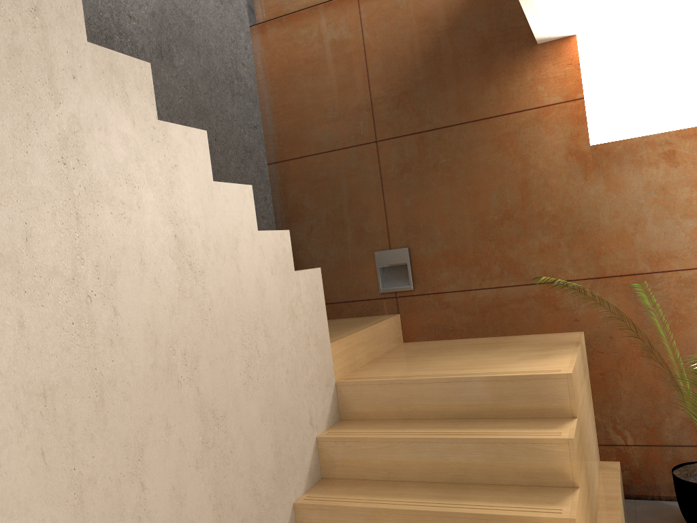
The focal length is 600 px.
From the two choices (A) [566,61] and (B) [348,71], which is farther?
(B) [348,71]

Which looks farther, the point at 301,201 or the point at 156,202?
the point at 301,201

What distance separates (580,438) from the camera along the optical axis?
7.91 ft

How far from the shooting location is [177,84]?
129 inches

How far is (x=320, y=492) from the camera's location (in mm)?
2454

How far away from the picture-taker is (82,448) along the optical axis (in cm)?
151

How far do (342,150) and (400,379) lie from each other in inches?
66.8

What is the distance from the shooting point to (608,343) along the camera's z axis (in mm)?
3269

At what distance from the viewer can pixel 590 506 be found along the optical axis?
97.6 inches

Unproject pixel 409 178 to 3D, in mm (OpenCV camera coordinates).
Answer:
(370, -506, 3666)

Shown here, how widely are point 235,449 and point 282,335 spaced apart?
52 cm

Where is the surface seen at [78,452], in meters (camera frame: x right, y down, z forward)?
(-0.67, 0.47, 1.50)

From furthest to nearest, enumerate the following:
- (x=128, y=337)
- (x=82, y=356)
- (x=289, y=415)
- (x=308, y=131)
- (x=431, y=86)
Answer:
(x=308, y=131) > (x=431, y=86) > (x=289, y=415) > (x=128, y=337) > (x=82, y=356)

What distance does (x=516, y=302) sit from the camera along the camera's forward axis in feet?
11.3

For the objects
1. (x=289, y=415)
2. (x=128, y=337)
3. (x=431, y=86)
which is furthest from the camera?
(x=431, y=86)

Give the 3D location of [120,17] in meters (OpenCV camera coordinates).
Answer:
(-1.11, -1.19, 2.95)

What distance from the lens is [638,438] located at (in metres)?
3.24

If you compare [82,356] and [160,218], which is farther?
[160,218]

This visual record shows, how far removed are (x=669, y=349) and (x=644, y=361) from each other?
0.14 m

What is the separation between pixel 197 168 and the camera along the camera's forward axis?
6.77 ft

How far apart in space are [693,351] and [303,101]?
2.69m

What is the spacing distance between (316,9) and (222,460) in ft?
9.61

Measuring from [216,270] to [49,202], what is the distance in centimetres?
68
